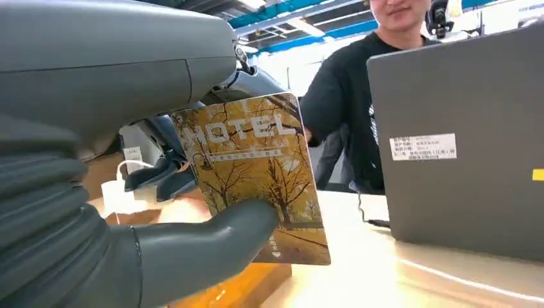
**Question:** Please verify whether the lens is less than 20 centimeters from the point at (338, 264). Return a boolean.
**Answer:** false

